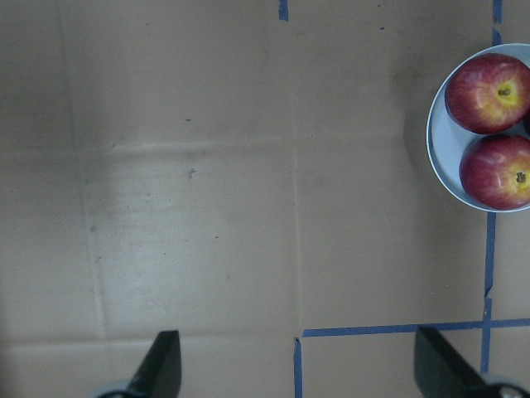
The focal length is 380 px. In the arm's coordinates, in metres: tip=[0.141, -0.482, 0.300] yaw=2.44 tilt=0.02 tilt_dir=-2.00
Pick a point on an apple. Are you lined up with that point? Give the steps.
Apple: at (489, 90)
Where the gripper would land: (280, 226)
Gap right in the image ~ 0.201 m
Gap up in the image ~ 0.139 m
Image right, in the arm's axes = (cos(yaw), sin(yaw)) = (cos(2.44), sin(2.44)) = (-0.764, 0.645)
Image up, in the arm's axes = (-sin(yaw), cos(yaw)) = (-0.645, -0.764)
Move = gap right * image right + gap up * image up = 0.201 * (-0.764, 0.645) + 0.139 * (-0.645, -0.764) = (-0.243, 0.023) m
Target = tip + move = (0.141, -0.482) + (-0.243, 0.023) = (-0.102, -0.459) m
Distance to move = sqrt((-0.243)**2 + 0.023**2) = 0.244 m
Lined up (within 0.02 m)? 0.244 >= 0.02, so no
